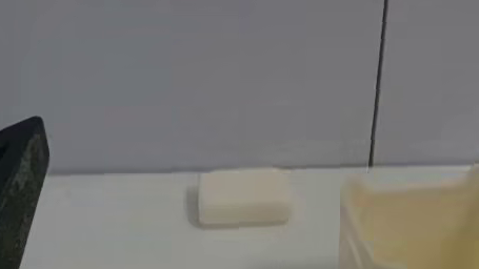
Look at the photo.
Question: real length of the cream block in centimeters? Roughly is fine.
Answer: 9 cm.

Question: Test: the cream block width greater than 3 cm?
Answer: Yes.

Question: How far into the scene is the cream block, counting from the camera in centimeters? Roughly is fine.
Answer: 61 cm.

